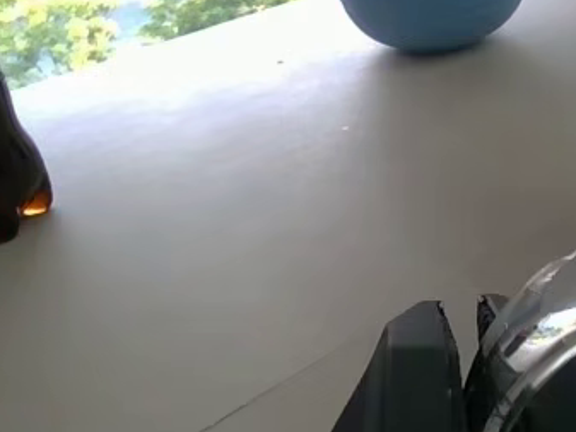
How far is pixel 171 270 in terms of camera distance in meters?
0.27

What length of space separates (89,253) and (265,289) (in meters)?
0.09

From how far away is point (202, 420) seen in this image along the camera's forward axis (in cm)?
19.5

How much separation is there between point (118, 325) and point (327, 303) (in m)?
0.07

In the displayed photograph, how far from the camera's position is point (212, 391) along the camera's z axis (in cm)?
20.4

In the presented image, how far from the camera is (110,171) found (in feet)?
1.20

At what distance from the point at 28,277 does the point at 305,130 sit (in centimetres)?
15.0

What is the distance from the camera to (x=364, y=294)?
0.743ft

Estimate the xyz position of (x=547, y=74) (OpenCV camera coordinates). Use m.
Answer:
(0.142, -0.078, 0.361)

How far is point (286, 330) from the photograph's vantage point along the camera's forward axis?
0.22 m

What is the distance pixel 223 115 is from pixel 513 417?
0.35 meters

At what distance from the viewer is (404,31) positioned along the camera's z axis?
406 millimetres

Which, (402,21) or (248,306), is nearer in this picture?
(248,306)

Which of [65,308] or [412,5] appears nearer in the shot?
[65,308]

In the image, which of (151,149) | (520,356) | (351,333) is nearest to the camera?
(520,356)

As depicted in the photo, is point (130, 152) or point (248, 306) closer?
point (248, 306)

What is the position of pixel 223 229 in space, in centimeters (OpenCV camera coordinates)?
(-2.6, 0.6, 28.9)

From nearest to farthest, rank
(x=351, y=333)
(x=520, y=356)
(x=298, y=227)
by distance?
(x=520, y=356)
(x=351, y=333)
(x=298, y=227)

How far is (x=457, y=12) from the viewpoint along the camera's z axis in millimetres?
388

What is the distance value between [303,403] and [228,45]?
0.38 meters

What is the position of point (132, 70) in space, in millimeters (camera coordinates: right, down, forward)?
(-107, -102, 508)

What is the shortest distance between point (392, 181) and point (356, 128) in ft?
0.21

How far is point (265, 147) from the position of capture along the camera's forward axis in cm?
35.1
